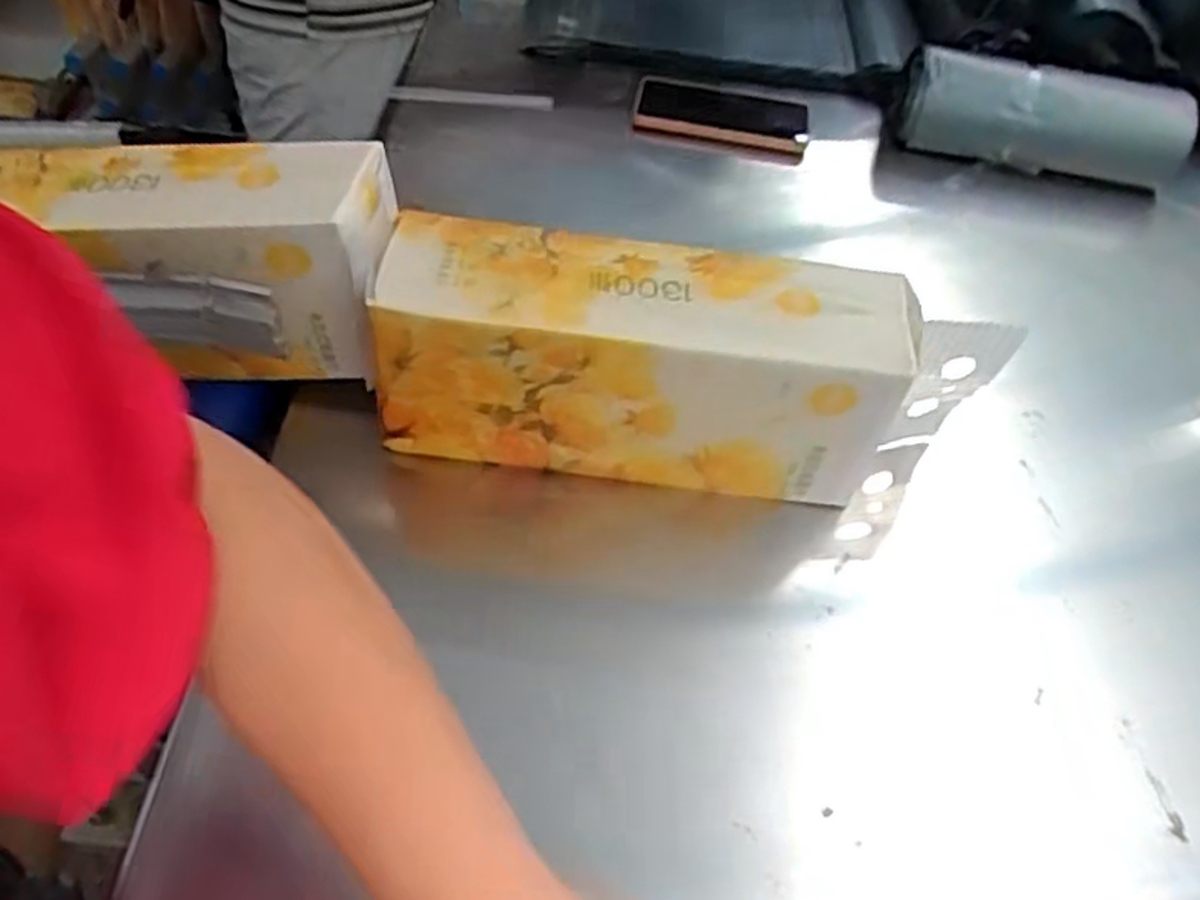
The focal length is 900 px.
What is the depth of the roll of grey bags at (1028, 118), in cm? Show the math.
Endpoints: (903, 92), (1195, 144)
Real span: about 29.0 cm
Span in the image = sqrt((1195 - 903)^2 + (144 - 92)^2) = 297 px
Distance from the camera = focal length * real span / span in the image = 900 * 29.0 / 297 = 87.9 cm
